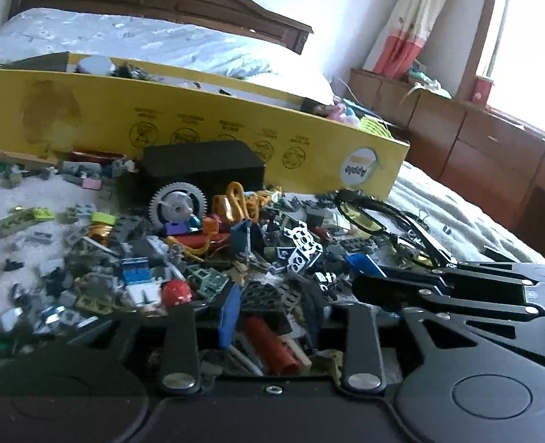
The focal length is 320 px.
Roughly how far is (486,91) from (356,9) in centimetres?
118.2

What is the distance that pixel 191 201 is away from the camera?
219 millimetres

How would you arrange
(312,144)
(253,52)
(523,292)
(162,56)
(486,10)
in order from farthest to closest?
(486,10)
(253,52)
(162,56)
(312,144)
(523,292)

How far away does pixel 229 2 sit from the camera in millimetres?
1699

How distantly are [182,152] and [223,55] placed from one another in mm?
1257

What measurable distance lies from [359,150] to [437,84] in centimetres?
189.4

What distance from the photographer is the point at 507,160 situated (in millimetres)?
1187

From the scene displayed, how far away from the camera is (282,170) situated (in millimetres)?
345

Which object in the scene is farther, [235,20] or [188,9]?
[235,20]

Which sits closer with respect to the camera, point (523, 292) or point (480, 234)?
point (523, 292)

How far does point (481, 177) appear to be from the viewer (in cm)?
132.4

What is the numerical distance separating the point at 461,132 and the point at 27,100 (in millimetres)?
1786

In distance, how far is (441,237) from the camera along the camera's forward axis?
1.216 ft

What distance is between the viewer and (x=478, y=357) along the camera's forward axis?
0.194 ft

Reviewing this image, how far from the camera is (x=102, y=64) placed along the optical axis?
27.5cm

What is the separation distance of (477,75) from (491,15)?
0.508m

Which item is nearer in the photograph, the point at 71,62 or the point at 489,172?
the point at 71,62

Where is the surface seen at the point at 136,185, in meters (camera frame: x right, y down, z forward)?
(-0.112, -0.029, 0.242)

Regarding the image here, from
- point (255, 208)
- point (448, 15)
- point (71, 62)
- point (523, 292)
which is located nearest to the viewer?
point (523, 292)

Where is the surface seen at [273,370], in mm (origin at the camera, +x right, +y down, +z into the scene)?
(1, 70, 136)

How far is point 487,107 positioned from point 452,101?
49.4 cm

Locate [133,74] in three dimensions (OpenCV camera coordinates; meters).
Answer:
(-0.164, -0.172, 0.317)

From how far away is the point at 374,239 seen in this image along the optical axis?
29.7 cm
